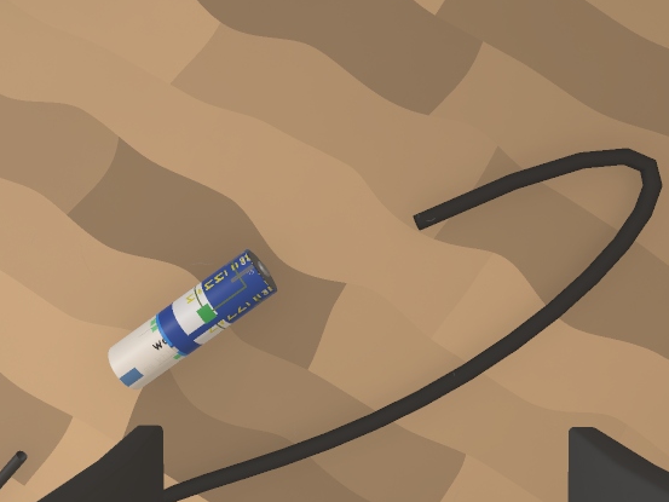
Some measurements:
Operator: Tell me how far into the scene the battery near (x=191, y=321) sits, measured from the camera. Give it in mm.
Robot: 204 mm from the camera.
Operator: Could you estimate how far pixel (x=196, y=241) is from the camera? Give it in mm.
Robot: I'd say 223 mm.
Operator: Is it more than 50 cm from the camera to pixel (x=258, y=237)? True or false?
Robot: false
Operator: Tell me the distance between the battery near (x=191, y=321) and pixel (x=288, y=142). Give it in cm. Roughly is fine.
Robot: It comes to 8 cm.
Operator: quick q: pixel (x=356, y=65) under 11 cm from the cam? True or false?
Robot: false
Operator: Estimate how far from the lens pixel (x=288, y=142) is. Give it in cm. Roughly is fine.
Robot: Estimated at 22 cm.
